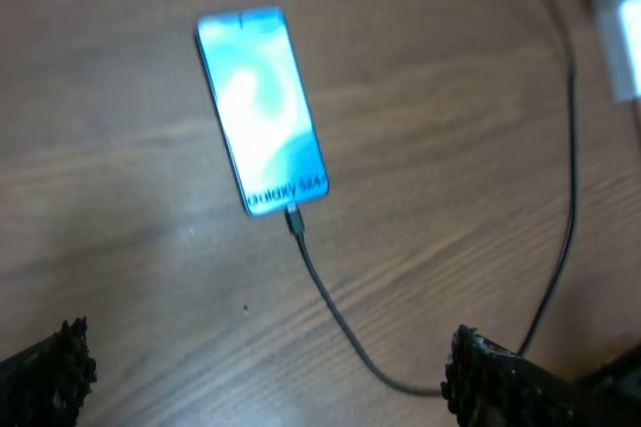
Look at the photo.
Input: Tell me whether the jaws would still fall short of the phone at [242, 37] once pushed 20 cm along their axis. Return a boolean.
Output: True
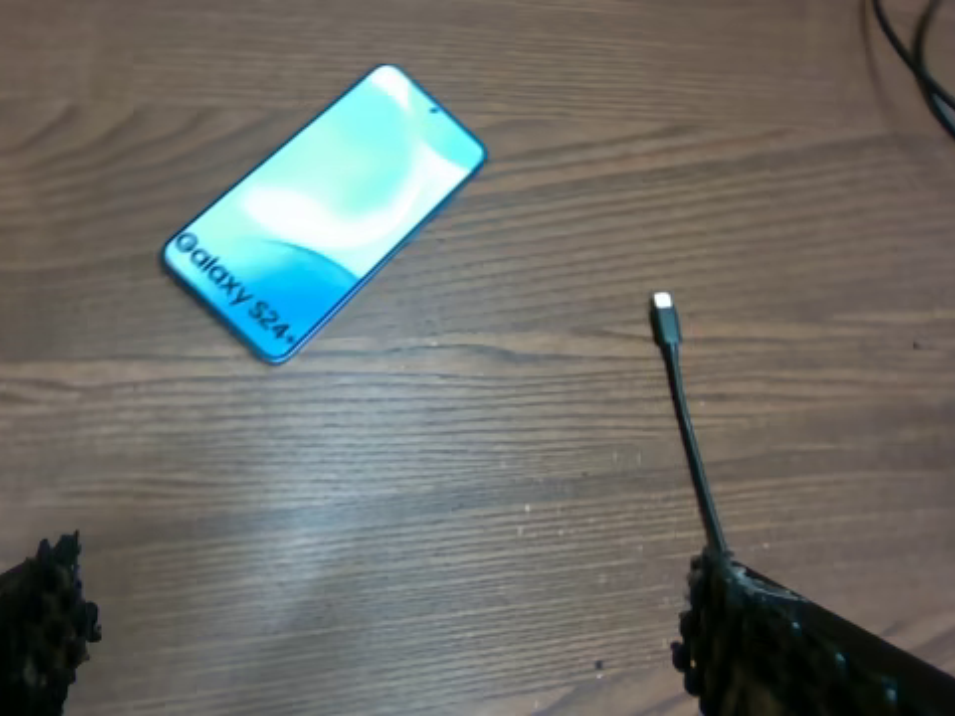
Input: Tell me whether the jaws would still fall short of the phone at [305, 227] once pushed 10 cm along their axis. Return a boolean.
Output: True
